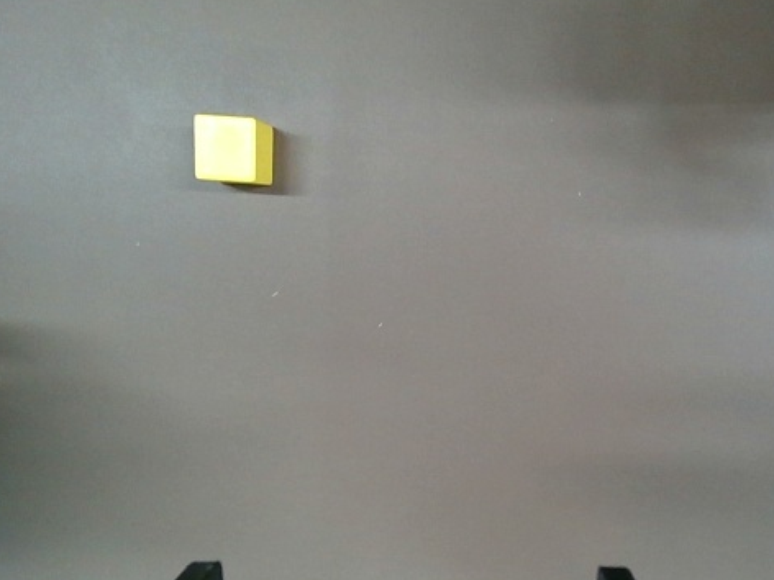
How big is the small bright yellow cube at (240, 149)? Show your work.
Physical size ≈ 6.1 cm
Edges: (195, 149), (273, 149)
Apparent size = 273 - 195 = 78 px
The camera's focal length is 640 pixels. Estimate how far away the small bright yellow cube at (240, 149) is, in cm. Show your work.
Distance from the camera = focal length * physical size / apparent size = 640 * 6.1 / 78 = 50.1 cm
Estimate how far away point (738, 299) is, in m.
0.561
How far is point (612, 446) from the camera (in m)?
0.590
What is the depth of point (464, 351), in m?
0.577
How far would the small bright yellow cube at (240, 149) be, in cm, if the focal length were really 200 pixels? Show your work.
Distance from the camera = focal length * physical size / apparent size = 200 * 6.1 / 78 = 15.6 cm
